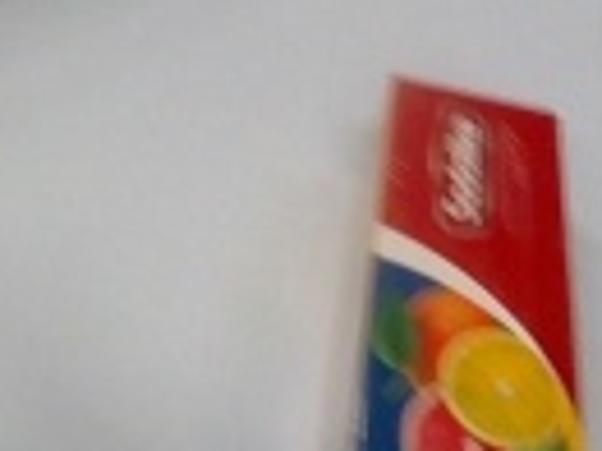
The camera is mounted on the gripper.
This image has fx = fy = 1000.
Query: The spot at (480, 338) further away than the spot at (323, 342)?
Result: no
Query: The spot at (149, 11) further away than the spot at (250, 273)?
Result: yes
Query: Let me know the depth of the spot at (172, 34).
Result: 38.1 centimetres
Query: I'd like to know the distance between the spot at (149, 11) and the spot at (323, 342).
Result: 16.1 centimetres
